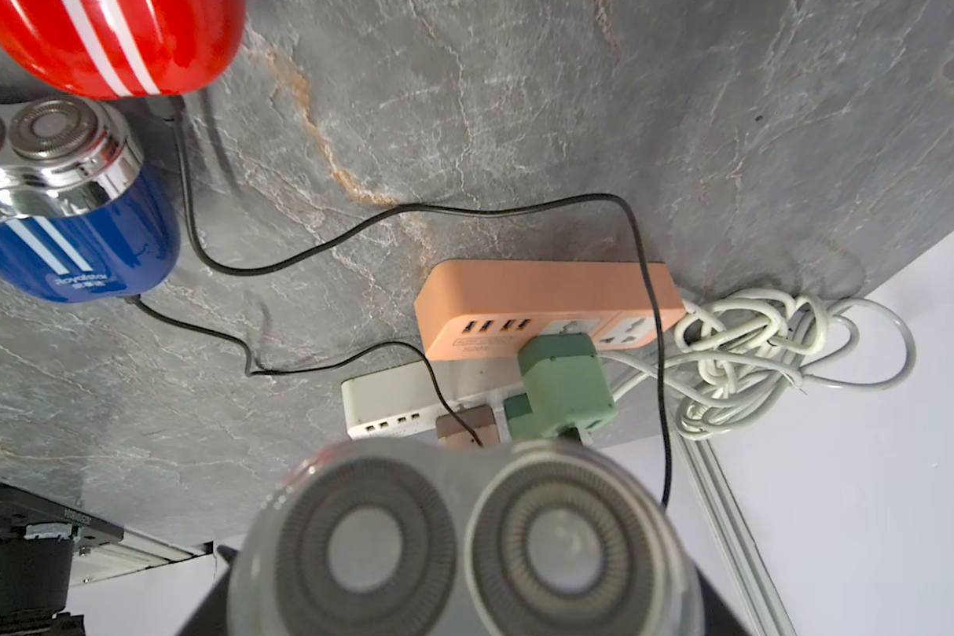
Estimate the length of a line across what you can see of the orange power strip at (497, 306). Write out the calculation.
True size ≈ 13.4 cm
Edges: (417, 312), (646, 297)
Size in pixels = √((646 − 417)² + (312 − 297)²) = 229 px
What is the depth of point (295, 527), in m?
0.062
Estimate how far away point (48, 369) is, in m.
0.273
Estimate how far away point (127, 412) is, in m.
0.333
